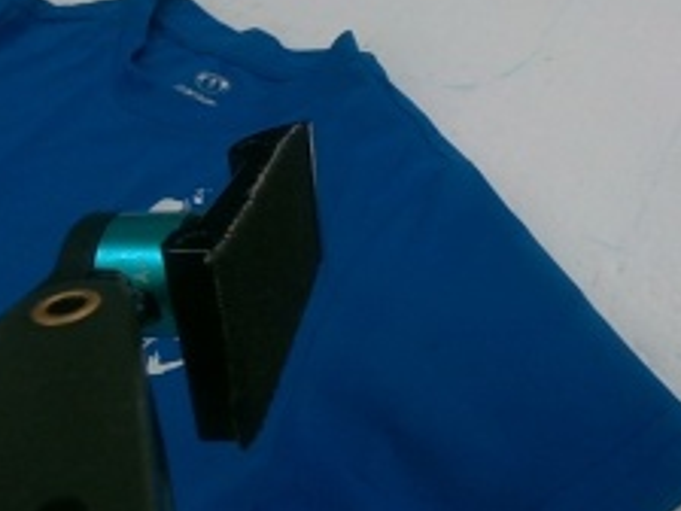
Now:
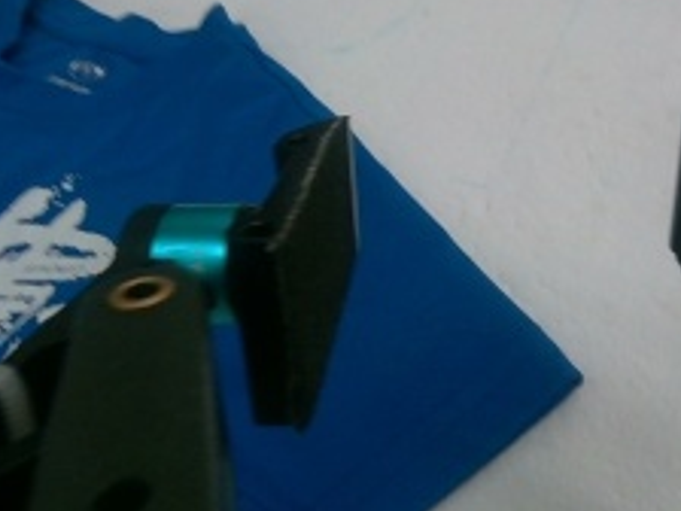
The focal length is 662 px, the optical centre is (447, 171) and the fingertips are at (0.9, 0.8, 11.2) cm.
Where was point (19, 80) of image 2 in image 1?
[147, 85]
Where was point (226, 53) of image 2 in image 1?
[357, 81]
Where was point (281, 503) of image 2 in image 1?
out of view
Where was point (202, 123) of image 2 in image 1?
[333, 151]
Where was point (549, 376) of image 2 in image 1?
out of view
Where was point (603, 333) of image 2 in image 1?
out of view
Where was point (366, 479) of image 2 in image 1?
out of view
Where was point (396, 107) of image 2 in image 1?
[525, 155]
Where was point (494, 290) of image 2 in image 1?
[635, 361]
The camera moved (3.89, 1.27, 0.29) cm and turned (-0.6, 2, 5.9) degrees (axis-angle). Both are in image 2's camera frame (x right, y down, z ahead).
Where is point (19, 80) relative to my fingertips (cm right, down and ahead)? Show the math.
Match in image 1: (147, 85)
Lens distortion: small
Corrected for the turn = (147, 85) rotated by (0.6, -2, -5.9) degrees = (111, 110)
Disparity in x = 111 - 19 = 92 px
Pixels from centre = 111 - 447 = -336 px
Depth = (focal length * move right - pixels from centre * move ahead) / disparity = (662 * 3.89 - (-336) * 0.29) / 92 = (2575.18 - (-97.44)) / 92 = 2672.62 / 92 = 29.1 cm
Right of the camera: about -19.0 cm
Down from the camera: about -4.0 cm
Offset = (right, down, depth) - fingertips = (-19.0, -4.0, 29.1) - (0.9, 0.8, 11.2) = (-19.9, -4.8, 17.9) cm
Would the fingertips close on that exact spot? no
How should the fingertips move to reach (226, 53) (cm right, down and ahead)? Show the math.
Match in image 1: (357, 81)
Lens distortion: small
Corrected for the turn = (357, 81) rotated by (0.6, -2, -5.9) degrees = (324, 84)
Disparity in x = 324 - 226 = 98 px
Pixels from centre = 324 - 447 = -123 px
Depth = (focal length * move right - pixels from centre * move ahead) / disparity = (662 * 3.89 - (-123) * 0.29) / 98 = (2575.18 - (-35.67)) / 98 = 2610.85 / 98 = 26.6 cm
Right of the camera = (x - centre x) * depth / focal length = (226 - 447) * 26.6 / 662 = -8.9 cm
Down from the camera = (y - centre y) * depth / focal length = (53 - 171) * 26.6 / 662 = -4.7 cm
Offset = (right, down, depth) - fingertips = (-8.9, -4.7, 26.6) - (0.9, 0.8, 11.2) = (-9.8, -5.5, 15.4) cm
Would the fingertips close on that exact spot? no
